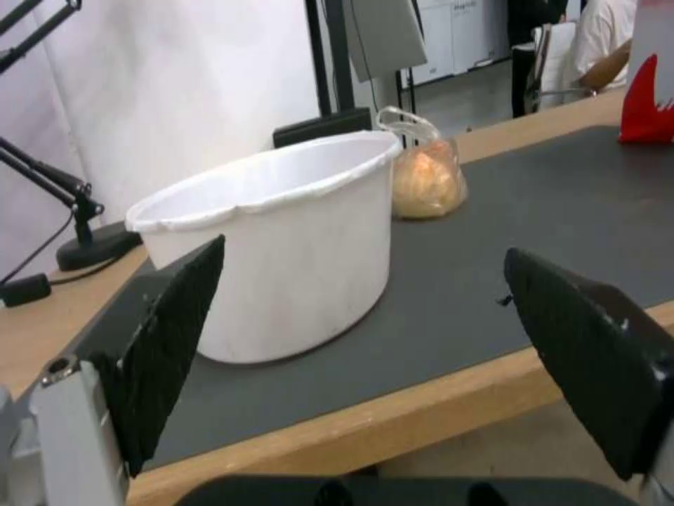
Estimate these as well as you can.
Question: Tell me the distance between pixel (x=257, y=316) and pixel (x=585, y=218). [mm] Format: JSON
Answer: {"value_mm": 314}

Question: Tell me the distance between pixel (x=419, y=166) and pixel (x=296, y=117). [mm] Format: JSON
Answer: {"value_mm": 465}

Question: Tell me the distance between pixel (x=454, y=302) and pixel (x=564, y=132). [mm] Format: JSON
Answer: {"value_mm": 504}

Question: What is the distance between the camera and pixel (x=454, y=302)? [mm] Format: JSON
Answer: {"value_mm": 267}

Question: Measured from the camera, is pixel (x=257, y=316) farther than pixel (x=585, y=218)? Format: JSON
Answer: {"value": false}

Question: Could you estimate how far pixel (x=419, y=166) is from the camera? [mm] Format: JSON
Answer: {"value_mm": 404}

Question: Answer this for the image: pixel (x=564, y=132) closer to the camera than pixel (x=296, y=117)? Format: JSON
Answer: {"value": true}

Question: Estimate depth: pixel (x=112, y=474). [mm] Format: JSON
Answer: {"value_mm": 63}

